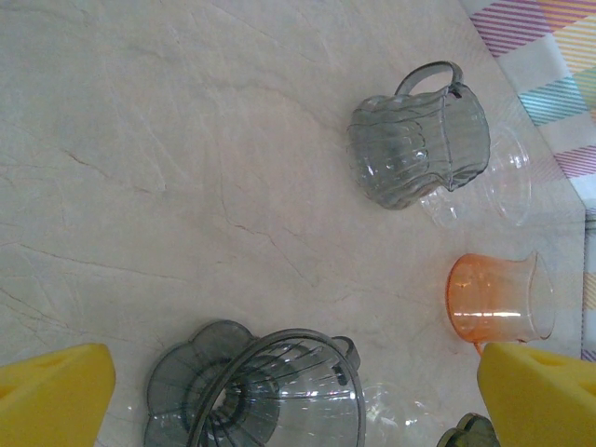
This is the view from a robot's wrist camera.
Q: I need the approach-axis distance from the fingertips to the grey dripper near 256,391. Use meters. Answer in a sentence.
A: The forward distance from the fingertips along the tool axis to the grey dripper near 256,391 is 0.091 m.
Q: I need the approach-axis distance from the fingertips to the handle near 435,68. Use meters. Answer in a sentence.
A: The forward distance from the fingertips along the tool axis to the handle near 435,68 is 0.298 m.
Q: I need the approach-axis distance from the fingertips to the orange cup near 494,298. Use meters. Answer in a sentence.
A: The forward distance from the fingertips along the tool axis to the orange cup near 494,298 is 0.240 m.
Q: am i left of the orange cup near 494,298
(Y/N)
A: Y.
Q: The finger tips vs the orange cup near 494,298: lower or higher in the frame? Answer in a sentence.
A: The finger tips are lower in the frame.
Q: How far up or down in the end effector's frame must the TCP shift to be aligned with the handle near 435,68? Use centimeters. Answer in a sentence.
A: The up/down offset of the handle near 435,68 from the tool axis, in the gripper's own frame, is 5.5 cm up.
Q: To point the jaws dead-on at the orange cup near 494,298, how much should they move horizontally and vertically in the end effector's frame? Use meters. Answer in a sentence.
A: The sideways and vertical offset from the gripper's axis to the orange cup near 494,298 is 0.211 m to the right and 0.164 m down.
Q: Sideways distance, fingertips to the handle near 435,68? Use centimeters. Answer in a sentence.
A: The side-to-side move that centers the gripper on the handle near 435,68 is 13.2 cm to the right.
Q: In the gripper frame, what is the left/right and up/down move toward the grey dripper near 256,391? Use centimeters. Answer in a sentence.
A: The alignment correction needed for the grey dripper near 256,391 in the gripper frame is 2.3 cm to the left and 12.1 cm down.
